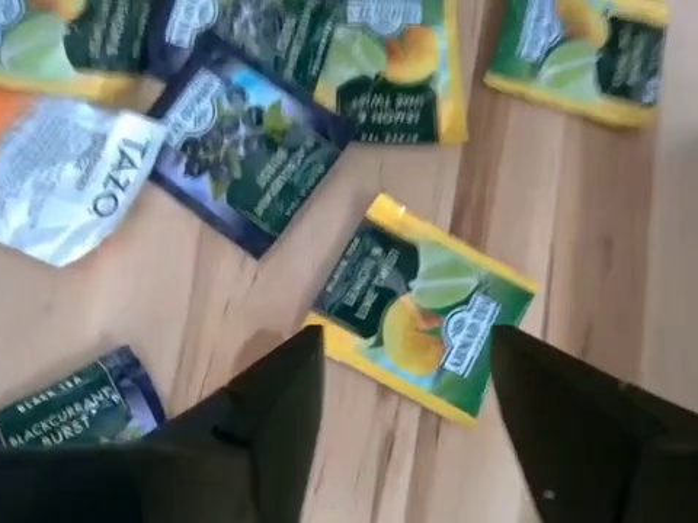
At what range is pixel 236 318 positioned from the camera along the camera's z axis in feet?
0.611

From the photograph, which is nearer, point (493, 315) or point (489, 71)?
point (493, 315)

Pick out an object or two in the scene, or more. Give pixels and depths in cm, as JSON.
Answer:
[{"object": "yellow-green sachet", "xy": [420, 308], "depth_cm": 18.5}]

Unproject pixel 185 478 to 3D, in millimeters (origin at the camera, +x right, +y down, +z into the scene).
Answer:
(-14, 19, 42)

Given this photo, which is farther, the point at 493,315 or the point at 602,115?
the point at 602,115

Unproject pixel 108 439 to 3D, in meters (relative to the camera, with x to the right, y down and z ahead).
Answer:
(-0.087, 0.064, 0.173)

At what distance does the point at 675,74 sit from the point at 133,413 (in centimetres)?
27.5

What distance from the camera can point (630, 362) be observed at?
19.1cm

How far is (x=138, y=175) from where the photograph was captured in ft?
0.610

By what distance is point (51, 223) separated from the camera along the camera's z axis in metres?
0.180

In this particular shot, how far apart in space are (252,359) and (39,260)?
0.090 m

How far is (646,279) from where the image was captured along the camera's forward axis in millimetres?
197

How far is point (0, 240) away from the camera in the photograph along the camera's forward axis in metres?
0.179

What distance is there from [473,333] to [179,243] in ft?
0.396

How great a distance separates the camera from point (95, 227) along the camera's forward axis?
0.594ft

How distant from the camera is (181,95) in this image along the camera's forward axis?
0.193 metres

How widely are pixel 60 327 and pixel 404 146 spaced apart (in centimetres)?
15.3
